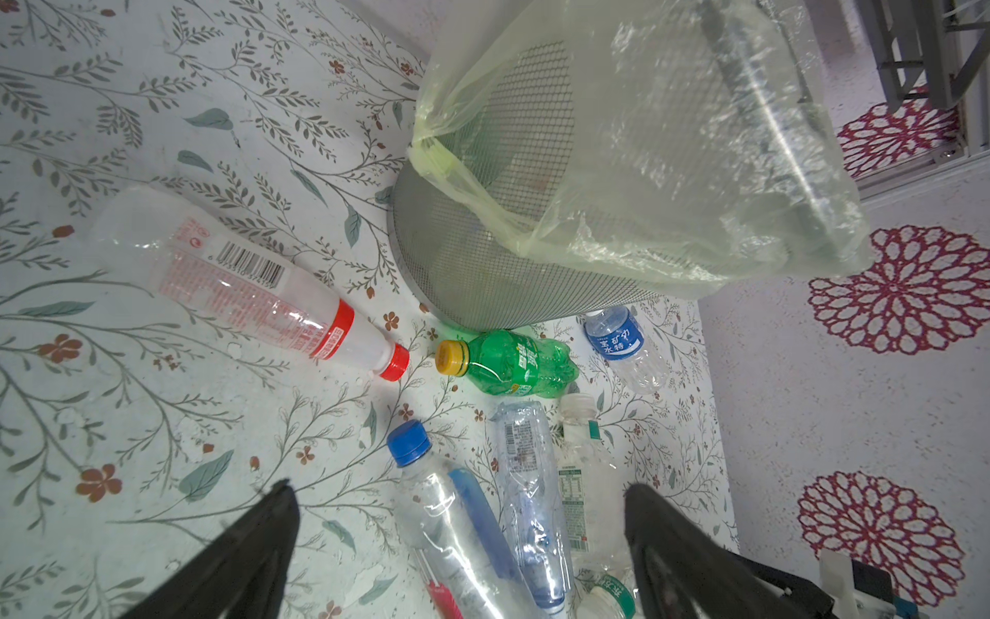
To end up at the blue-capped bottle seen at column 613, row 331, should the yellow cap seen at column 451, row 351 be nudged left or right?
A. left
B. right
B. right
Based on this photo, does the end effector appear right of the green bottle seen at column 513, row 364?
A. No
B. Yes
A. No
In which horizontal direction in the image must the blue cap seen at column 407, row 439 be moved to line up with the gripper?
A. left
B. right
B. right
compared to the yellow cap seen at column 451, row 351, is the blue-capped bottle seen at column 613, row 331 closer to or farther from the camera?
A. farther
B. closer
A. farther
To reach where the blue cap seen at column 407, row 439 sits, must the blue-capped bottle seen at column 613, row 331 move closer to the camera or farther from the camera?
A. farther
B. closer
B. closer
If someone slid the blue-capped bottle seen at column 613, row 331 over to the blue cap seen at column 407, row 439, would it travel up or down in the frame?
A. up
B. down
B. down
